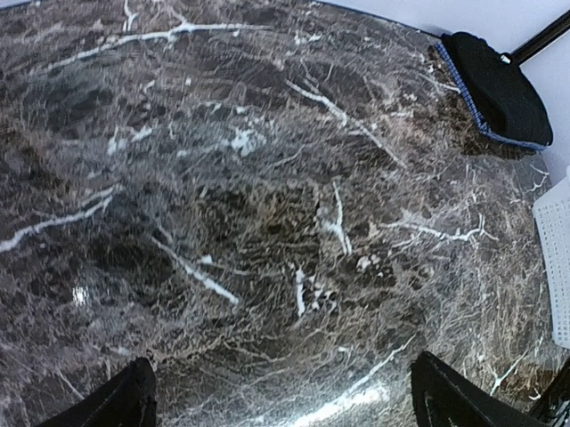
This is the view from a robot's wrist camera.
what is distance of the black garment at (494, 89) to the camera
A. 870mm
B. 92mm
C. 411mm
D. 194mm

C. 411mm

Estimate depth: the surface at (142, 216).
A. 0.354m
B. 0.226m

B. 0.226m

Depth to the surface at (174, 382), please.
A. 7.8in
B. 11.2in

A. 7.8in

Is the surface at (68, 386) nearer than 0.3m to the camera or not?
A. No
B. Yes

B. Yes

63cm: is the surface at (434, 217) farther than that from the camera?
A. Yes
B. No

B. No

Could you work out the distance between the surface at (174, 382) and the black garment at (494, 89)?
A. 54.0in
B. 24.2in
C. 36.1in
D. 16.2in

B. 24.2in

